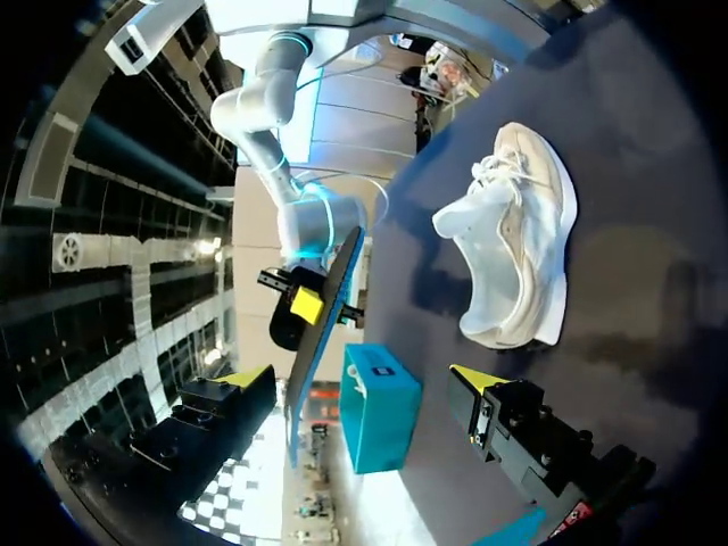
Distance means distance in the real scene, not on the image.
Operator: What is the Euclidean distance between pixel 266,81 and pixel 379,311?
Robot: 0.86m
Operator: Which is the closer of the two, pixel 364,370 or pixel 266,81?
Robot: pixel 266,81
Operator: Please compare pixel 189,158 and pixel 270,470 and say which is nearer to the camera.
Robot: pixel 189,158
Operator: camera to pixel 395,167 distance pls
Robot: 2.25m
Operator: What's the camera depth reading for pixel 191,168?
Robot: 3.84m
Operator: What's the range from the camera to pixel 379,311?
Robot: 0.96m
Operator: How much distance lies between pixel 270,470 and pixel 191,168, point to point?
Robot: 7.50m
